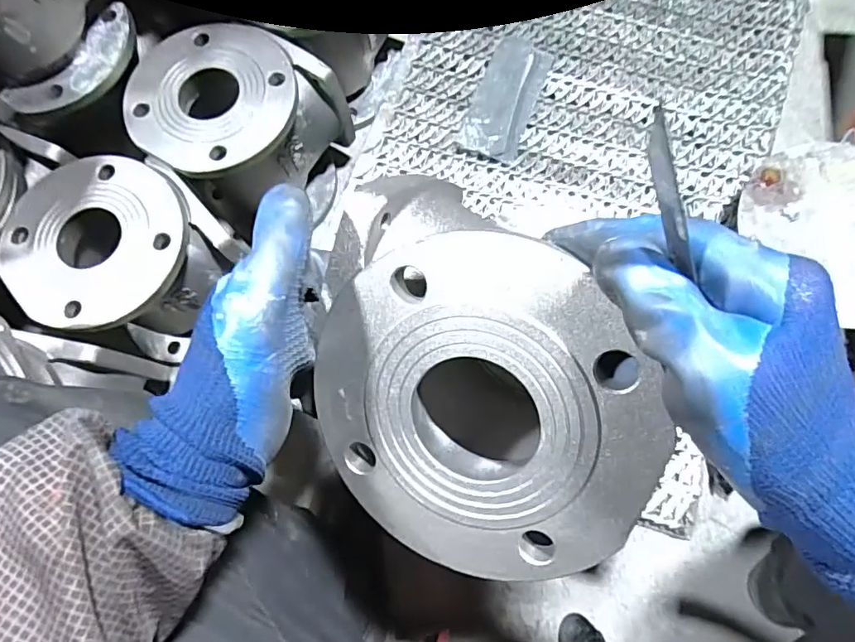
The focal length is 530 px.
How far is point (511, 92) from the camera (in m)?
0.53
